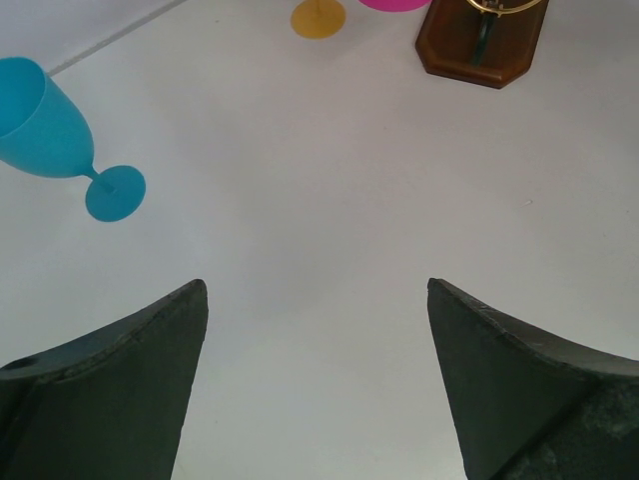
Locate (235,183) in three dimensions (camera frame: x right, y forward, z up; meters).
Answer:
(-0.101, 0.448, 0.066)

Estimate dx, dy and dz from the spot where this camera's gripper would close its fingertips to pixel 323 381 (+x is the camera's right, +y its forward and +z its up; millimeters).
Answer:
(4, 215, -114)

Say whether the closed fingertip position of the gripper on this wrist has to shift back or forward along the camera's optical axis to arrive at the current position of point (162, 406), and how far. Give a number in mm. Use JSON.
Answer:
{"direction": "back", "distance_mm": 43}

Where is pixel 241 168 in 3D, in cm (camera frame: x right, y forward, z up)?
(-9.5, 45.4, 8.4)

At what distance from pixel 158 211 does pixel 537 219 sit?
41.4 centimetres

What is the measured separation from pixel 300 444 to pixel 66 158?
0.333 meters

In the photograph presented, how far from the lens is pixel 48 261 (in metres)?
0.439

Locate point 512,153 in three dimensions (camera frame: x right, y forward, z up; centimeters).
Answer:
(20.9, 42.5, 9.6)

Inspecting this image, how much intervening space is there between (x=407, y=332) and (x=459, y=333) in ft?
0.879

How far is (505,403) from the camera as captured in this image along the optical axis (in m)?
0.087

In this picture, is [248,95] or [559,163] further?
[248,95]

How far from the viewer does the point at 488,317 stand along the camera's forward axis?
0.335ft

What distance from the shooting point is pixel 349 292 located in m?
0.391

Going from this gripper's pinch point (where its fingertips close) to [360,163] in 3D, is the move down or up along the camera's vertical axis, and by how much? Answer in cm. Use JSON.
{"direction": "up", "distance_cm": 10.6}

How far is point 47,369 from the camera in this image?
6.9 centimetres

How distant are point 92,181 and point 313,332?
0.326 metres

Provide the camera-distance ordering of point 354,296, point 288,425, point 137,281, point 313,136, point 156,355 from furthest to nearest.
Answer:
point 313,136 → point 137,281 → point 354,296 → point 288,425 → point 156,355

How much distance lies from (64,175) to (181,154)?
134 millimetres

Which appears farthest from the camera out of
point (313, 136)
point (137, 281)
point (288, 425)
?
point (313, 136)

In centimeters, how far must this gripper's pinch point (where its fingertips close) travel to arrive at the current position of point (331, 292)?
24.6

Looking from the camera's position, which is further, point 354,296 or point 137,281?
point 137,281

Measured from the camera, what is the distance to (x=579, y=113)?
0.434 metres

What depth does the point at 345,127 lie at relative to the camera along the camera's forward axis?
45.9cm

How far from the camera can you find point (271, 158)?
17.89 inches

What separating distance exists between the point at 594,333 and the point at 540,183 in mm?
158

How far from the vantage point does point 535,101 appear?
44.5 centimetres

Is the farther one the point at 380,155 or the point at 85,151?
the point at 380,155
